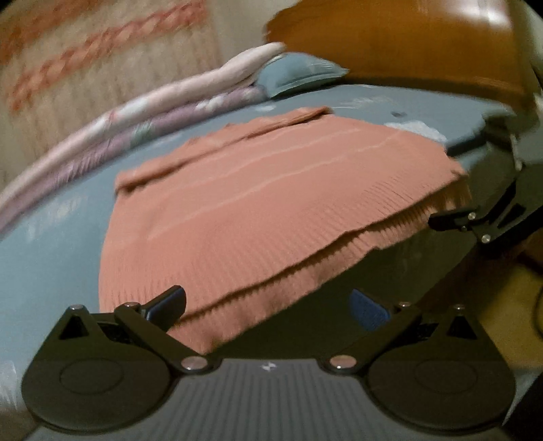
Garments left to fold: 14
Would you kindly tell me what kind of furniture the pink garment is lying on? It's on a bed.
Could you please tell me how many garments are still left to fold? 14 garments.
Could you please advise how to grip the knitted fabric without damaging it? Pinch it gently and avoid snagging or stretching it.
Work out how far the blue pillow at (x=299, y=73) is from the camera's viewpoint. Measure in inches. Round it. 37 in
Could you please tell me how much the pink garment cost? Sorry, the photo can't show its price.
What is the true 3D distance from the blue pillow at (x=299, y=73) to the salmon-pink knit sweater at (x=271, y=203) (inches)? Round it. 38 in
